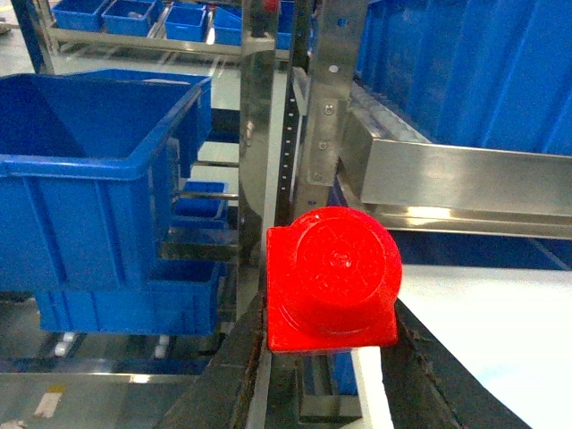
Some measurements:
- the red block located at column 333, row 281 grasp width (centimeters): 3.0
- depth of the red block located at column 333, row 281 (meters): 0.074
